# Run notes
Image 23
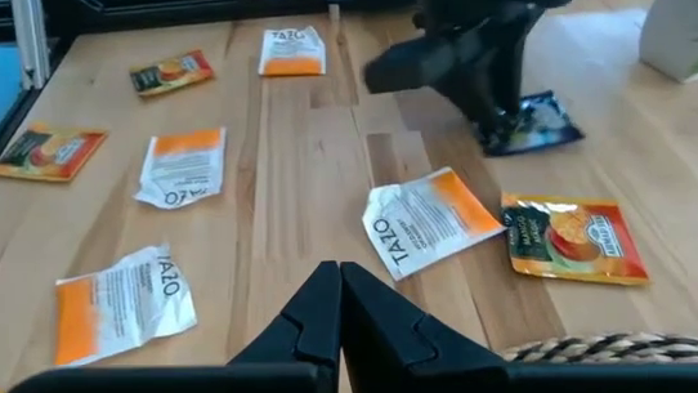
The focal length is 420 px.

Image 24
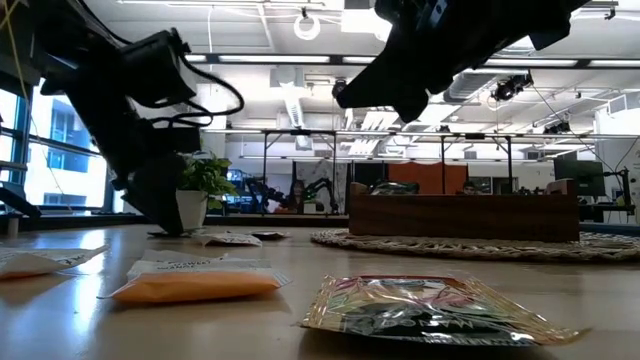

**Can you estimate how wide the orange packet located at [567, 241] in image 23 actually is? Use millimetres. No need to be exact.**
75 mm

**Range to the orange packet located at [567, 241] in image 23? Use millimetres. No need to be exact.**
256 mm

